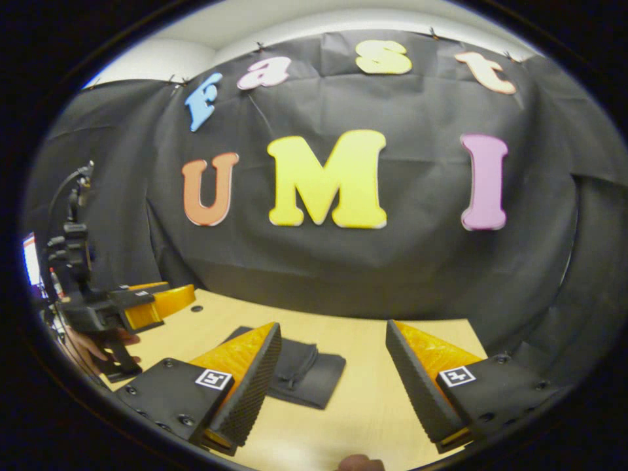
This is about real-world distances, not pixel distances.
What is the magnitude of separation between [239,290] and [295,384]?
0.484 m

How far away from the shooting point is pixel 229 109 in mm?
620

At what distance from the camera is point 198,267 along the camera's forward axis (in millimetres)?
774

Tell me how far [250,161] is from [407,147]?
0.478m

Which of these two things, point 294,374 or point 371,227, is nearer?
point 294,374

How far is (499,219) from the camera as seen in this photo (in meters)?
0.418

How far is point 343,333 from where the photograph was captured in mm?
561

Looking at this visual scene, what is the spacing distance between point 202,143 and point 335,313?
2.891 feet

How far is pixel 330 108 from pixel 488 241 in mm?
652

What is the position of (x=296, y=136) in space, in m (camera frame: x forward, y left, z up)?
(0.569, 0.060, 0.340)

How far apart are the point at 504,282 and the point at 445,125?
23.30 inches

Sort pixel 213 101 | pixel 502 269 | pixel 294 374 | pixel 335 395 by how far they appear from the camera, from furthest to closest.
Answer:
pixel 213 101 > pixel 502 269 > pixel 294 374 > pixel 335 395

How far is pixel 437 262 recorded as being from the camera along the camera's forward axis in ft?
1.669

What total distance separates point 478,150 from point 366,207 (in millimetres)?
387

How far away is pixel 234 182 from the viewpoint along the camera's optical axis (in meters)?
0.648

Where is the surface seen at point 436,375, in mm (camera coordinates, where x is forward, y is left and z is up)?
(63, -55, -74)

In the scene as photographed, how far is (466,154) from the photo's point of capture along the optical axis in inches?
16.38

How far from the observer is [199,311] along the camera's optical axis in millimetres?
675

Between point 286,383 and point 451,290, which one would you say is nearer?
point 286,383

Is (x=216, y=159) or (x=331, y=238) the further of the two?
(x=216, y=159)

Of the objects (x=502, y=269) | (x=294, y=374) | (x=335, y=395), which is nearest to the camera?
(x=335, y=395)

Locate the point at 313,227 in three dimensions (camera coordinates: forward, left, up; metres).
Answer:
(0.594, 0.003, 0.026)

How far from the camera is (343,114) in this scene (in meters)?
0.516
